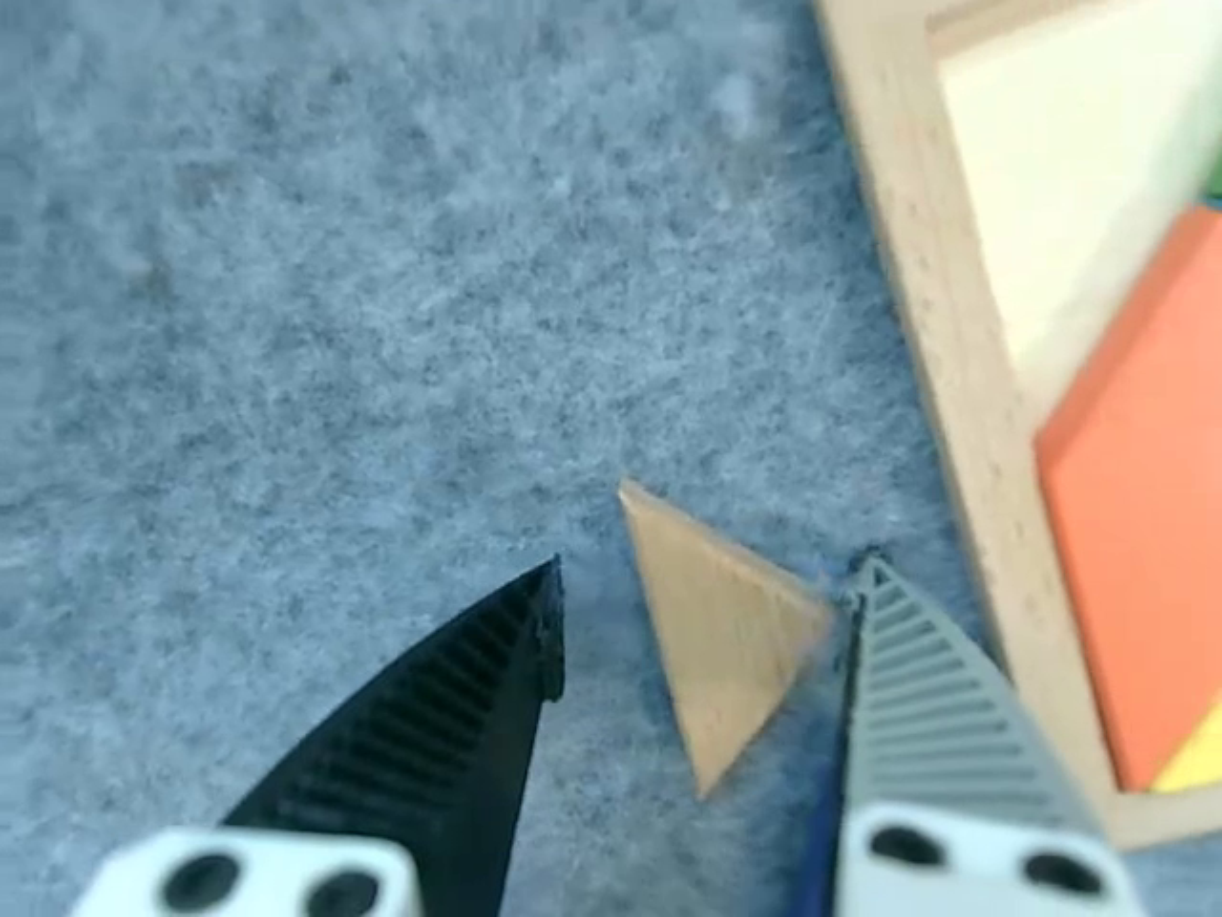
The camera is 10.9 centimetres above the tabletop.
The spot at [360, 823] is 4.3 centimetres above the tabletop.
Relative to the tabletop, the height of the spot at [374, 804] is 4.0 centimetres.
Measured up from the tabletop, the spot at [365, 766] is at 3.5 centimetres.
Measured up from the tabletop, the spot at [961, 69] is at 0.0 centimetres.
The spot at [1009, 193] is 0.0 centimetres above the tabletop.
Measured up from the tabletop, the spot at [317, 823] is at 4.4 centimetres.
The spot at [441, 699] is 2.5 centimetres above the tabletop.
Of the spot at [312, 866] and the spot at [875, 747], the spot at [312, 866] is higher.
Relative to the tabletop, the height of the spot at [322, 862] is 5.1 centimetres.
